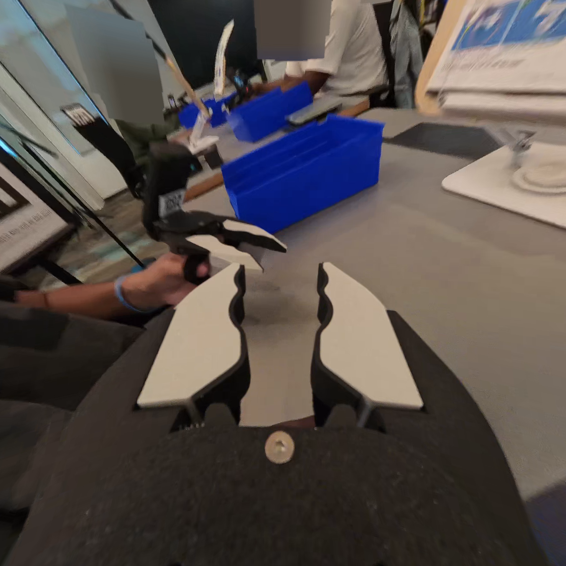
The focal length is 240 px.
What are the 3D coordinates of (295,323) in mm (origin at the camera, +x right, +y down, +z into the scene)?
(16, 52, 305)

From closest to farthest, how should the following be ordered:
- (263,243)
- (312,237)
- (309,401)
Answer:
(309,401) < (263,243) < (312,237)

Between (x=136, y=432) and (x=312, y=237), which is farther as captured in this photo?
(x=312, y=237)

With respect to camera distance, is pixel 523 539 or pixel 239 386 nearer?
pixel 523 539

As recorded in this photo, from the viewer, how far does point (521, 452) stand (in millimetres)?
167

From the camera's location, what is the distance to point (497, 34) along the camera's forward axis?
26.0 centimetres

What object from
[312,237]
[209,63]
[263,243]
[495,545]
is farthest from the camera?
[209,63]

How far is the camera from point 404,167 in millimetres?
482

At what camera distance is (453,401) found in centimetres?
6.2

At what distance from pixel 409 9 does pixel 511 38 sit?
1.200 metres

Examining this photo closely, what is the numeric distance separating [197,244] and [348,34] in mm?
1301

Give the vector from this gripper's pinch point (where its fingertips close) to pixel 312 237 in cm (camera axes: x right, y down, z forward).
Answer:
(5.2, -7.1, 27.9)

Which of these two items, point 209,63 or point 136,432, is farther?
point 209,63

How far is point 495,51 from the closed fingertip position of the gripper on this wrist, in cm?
35.9

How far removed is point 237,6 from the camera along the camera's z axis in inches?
109.91

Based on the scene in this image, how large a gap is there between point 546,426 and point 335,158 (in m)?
0.403

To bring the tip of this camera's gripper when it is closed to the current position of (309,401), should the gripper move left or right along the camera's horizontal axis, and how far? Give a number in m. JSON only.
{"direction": "right", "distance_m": 0.027}

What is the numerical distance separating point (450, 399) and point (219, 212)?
2.094 ft

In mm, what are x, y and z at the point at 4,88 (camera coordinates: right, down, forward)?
(-3790, -2642, 3232)

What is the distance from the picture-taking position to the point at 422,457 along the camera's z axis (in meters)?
0.048

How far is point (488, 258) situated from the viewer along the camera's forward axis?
0.917 feet

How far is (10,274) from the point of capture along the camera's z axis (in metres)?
0.488

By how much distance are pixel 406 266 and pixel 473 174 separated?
23.2cm

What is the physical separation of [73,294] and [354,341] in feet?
1.478

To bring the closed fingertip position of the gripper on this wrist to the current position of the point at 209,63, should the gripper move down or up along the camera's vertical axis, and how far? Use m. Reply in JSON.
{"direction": "up", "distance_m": 2.759}

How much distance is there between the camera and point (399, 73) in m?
1.094

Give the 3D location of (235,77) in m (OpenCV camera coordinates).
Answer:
(-0.220, -0.951, 1.099)
